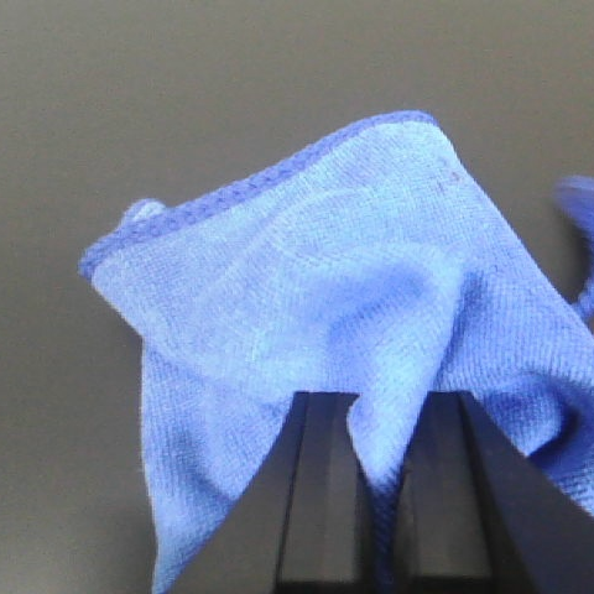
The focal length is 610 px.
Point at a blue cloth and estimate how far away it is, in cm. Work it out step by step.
Position in the image: (360, 321)
Edges: (143, 374), (585, 322)
Size in the image = sqrt((585 - 143)^2 + (374 - 322)^2) = 445 px
True size ≈ 10.5 cm
Depth = focal length * true size / size in the image = 610 * 10.5 / 445 = 14.4 cm
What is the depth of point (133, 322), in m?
0.15
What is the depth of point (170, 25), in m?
0.20
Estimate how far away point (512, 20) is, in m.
0.21
